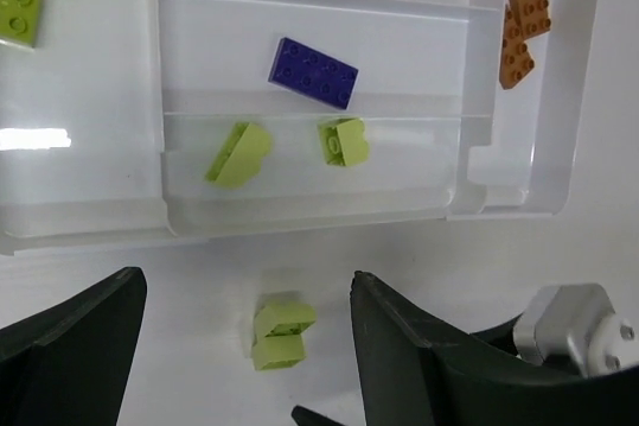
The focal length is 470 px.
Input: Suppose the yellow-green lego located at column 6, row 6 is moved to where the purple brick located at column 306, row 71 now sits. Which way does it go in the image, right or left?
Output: right
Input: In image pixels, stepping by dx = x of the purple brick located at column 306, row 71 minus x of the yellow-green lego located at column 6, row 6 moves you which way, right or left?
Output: right
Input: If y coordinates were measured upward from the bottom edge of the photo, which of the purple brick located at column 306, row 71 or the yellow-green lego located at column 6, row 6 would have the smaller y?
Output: the purple brick
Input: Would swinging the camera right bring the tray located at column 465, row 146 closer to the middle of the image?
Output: yes
